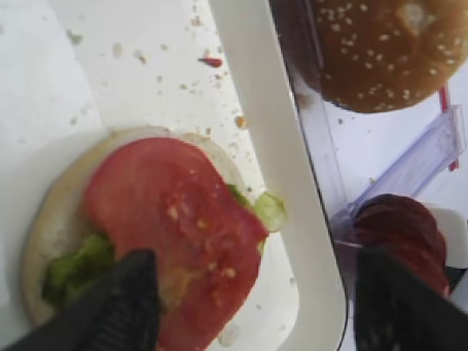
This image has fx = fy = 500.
Prompt: What's the lateral misalignment of the red tomato slice at (x=172, y=224) relative to the jaws in cm? Reply in plain English.
Response: Roughly 2.7 centimetres to the left.

Prompt: Along the gripper's axis, how far is the red tomato slice at (x=172, y=224) ahead of the jaws in cm? Reply in plain English.
Response: Estimated 4.4 centimetres.

